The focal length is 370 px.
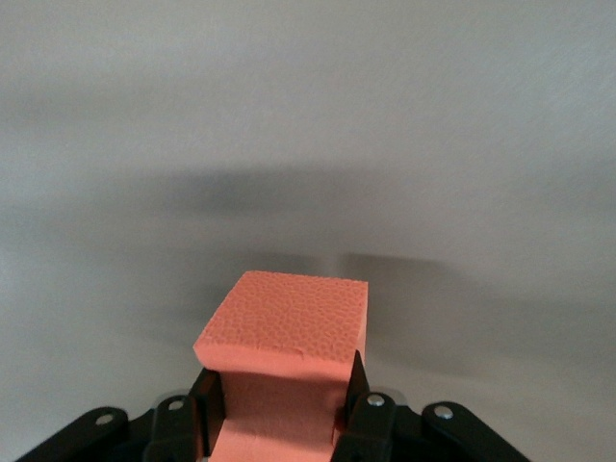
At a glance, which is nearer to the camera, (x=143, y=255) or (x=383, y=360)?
(x=383, y=360)

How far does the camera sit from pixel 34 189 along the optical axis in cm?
30.5

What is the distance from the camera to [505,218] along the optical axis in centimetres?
20.6

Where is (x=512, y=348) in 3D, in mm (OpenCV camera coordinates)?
(121, 70, 222)

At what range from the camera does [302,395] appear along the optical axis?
0.432 feet

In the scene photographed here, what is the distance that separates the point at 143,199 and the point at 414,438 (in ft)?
0.793

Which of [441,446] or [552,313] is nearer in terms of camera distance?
[441,446]

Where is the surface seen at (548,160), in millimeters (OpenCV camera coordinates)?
(125, -38, 194)

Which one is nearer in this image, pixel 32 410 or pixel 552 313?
pixel 552 313

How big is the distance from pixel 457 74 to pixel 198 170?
6.67 inches

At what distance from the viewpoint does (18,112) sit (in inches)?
11.39

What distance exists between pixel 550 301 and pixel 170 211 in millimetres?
250

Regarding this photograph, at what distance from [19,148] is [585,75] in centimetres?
38.8

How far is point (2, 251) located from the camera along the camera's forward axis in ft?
1.099

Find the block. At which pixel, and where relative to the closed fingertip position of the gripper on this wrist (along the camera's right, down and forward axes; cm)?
[286,321], offset (0.2, -2.6, -2.2)

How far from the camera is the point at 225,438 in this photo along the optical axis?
14.6cm

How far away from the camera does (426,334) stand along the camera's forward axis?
23.5 centimetres

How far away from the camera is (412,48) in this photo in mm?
198
